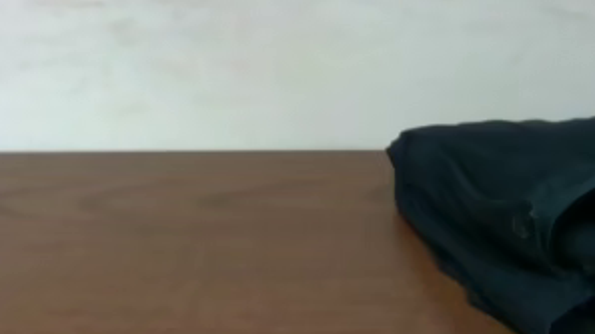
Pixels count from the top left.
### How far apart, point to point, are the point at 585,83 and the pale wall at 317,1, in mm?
249 millimeters

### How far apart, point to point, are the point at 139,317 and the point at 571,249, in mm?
264 millimeters

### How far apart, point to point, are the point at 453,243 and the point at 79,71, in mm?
394 millimeters

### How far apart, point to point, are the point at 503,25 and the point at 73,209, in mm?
395 millimeters

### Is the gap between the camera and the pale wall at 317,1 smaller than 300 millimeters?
no

